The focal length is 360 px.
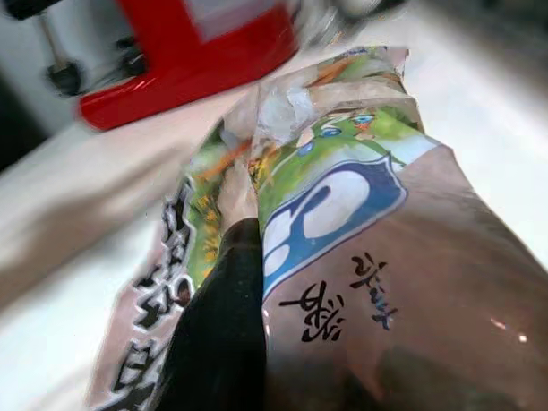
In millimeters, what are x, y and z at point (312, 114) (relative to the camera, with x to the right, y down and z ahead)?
(11, -27, 107)

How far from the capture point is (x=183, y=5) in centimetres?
31.7

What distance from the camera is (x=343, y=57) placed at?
0.413 feet

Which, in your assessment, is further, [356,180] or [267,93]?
[267,93]

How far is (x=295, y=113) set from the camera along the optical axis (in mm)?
113

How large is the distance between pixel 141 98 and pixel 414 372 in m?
0.378

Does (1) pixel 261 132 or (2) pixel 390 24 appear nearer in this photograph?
(1) pixel 261 132

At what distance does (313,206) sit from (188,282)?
0.067 m

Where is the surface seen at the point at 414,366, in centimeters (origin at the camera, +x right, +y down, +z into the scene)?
(2.5, 2.8, 6.3)

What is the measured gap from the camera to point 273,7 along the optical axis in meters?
0.378

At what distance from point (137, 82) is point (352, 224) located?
36.3cm

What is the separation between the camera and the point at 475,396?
0.187 feet

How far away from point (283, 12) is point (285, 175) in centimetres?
37.5

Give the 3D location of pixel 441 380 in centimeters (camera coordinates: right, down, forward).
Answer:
(2.9, 3.0, 6.1)

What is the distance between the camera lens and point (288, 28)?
1.325 feet

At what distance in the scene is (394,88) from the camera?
10.8 centimetres

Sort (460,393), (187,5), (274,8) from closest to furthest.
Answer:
(460,393) < (187,5) < (274,8)

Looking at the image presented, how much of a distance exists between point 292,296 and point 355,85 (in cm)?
7.5

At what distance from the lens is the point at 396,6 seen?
0.398 meters

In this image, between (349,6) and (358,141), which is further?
(349,6)

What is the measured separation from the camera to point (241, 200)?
0.123 meters

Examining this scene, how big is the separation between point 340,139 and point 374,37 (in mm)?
310

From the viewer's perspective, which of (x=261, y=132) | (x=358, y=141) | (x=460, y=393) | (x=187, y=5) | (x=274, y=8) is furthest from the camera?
(x=274, y=8)
